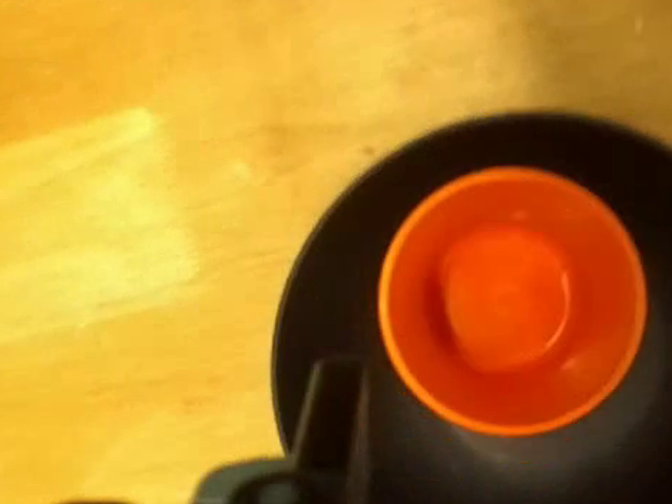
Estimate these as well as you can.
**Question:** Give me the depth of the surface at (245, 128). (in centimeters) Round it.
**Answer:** ~42 cm

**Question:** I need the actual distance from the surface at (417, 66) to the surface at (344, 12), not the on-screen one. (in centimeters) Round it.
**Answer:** ~3 cm

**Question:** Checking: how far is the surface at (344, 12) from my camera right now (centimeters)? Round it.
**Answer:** ~41 cm

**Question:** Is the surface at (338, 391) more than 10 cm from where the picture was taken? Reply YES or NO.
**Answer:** YES

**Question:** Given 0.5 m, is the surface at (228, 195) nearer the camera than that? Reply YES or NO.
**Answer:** YES

